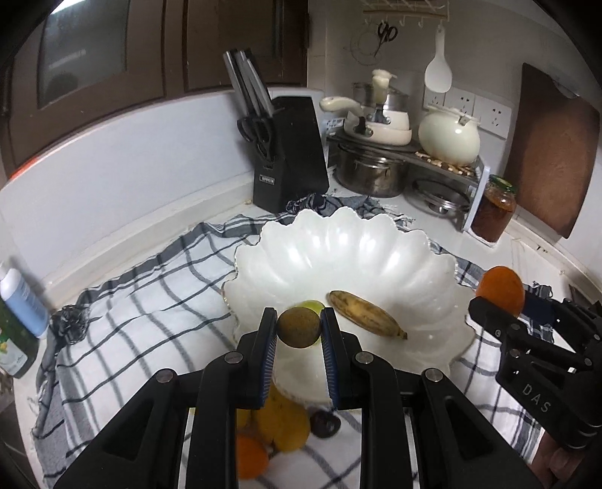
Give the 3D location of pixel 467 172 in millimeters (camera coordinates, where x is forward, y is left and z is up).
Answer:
(386, -372, 182)

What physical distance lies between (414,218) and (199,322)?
473 millimetres

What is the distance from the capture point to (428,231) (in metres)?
0.44

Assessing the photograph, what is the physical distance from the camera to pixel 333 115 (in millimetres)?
514

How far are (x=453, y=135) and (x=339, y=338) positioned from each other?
0.51 metres

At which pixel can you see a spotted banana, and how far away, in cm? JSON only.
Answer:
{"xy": [367, 314], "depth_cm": 24.5}

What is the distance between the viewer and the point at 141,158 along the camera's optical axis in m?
0.30

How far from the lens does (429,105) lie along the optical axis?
377 millimetres

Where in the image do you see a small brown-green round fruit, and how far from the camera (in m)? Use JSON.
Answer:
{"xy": [299, 326], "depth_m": 0.110}

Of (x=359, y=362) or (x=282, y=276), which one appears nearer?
(x=359, y=362)

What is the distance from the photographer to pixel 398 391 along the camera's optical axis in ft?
0.18

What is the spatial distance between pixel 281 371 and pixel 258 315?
0.08 m

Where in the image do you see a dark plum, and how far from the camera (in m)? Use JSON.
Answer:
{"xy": [326, 423], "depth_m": 0.164}

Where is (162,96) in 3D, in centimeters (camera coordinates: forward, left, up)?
(31.3, 26.5, 30.9)

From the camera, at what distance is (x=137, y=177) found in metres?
0.31

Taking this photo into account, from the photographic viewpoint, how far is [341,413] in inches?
7.41

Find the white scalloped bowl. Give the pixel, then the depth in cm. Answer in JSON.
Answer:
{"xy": [339, 248], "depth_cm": 34.3}

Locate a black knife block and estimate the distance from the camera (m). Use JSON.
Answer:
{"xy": [286, 151], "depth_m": 0.383}

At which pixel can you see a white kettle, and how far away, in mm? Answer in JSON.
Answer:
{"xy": [450, 137], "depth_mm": 372}

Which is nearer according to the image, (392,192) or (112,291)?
(112,291)

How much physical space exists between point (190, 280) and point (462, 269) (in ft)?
1.45

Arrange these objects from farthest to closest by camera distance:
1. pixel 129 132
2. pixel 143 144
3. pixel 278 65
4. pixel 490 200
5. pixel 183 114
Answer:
pixel 278 65, pixel 490 200, pixel 183 114, pixel 143 144, pixel 129 132

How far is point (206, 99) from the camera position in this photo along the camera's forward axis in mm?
331
